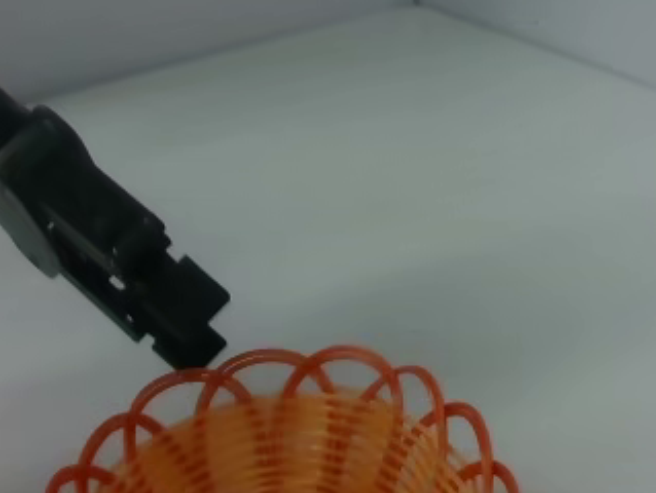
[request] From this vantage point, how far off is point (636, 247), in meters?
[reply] I'd estimate 0.507 m.
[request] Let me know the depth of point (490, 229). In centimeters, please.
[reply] 54.4 cm from the camera.
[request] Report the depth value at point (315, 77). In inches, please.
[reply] It's roughly 30.4 in from the lens.
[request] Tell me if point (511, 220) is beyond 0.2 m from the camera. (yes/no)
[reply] Yes.
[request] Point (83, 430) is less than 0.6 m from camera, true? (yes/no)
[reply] Yes.
